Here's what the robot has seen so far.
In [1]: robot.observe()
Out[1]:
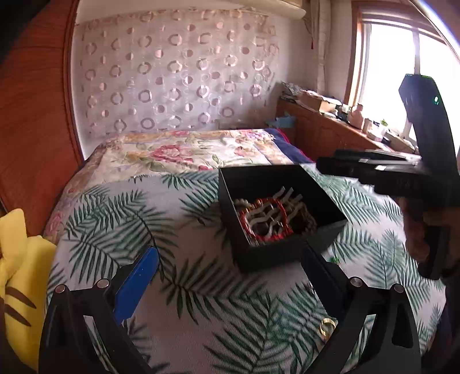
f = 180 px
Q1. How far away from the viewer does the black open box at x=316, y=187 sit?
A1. Around 0.22 meters

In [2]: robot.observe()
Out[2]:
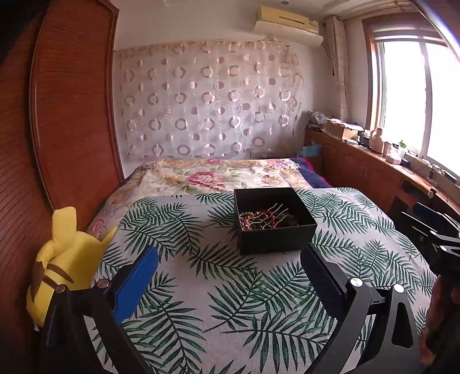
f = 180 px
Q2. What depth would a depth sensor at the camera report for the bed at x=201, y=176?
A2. Around 1.27 meters

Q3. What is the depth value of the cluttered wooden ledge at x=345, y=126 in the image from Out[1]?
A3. Around 1.17 meters

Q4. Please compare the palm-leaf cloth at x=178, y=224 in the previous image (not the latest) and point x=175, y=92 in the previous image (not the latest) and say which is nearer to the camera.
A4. The palm-leaf cloth at x=178, y=224 in the previous image (not the latest)

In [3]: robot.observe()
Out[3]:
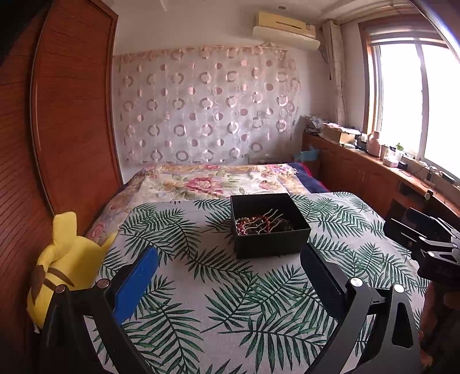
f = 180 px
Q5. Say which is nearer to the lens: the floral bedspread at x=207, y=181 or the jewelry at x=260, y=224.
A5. The jewelry

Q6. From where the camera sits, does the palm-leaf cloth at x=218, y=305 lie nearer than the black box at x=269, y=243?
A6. Yes

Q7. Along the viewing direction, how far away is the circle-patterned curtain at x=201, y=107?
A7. Around 1.86 meters

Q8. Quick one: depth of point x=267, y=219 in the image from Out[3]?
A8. Around 0.32 meters

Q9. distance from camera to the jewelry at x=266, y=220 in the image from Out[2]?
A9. Around 0.32 meters

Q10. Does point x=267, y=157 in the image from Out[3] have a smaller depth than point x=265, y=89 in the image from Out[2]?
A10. No

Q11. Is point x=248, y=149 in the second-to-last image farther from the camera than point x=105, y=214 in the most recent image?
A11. Yes

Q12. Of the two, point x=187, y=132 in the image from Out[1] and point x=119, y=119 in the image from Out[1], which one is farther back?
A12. Point x=119, y=119 in the image from Out[1]

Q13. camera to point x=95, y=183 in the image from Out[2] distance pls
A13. Around 0.84 meters

